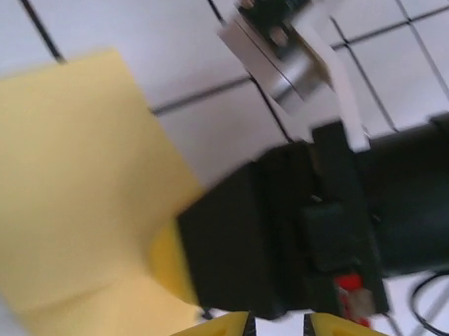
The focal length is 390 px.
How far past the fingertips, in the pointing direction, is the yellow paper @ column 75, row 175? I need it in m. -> About 0.089 m, forward only.
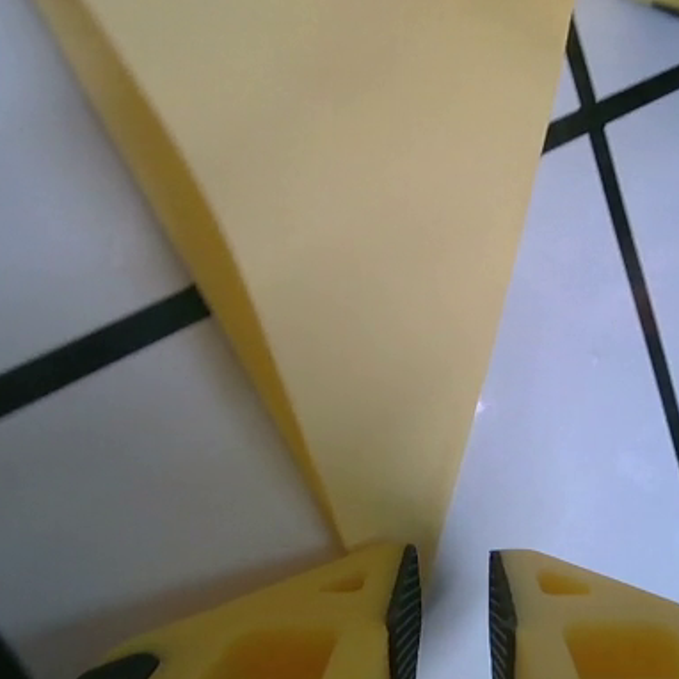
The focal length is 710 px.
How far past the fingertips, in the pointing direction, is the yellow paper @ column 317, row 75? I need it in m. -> About 0.018 m, forward only.
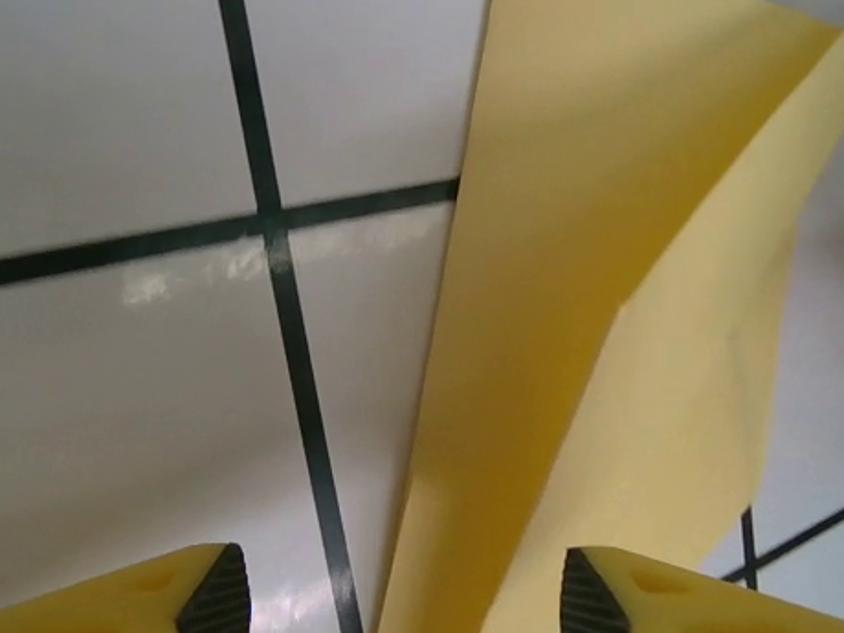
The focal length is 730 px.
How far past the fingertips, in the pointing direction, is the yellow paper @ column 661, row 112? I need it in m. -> About 0.078 m, forward only.
